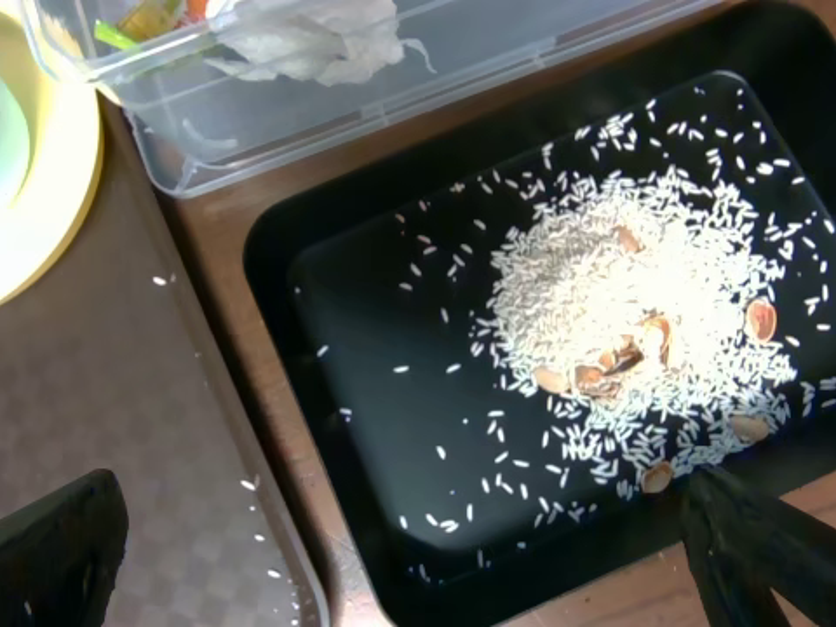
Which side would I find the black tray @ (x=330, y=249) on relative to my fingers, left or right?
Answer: left
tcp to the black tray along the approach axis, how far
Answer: approx. 19.0 cm
